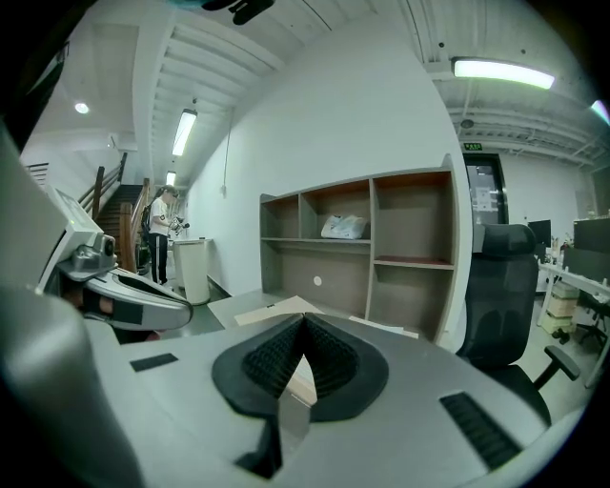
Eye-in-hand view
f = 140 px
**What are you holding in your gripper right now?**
I don't see any object clearly held in my gripper.

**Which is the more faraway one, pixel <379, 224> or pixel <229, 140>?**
Pixel <229, 140>

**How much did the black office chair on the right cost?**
Can't tell from the photo.

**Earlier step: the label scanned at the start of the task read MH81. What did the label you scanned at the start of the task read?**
The label read MH81.

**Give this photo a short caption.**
Gripper's view of an office workspace

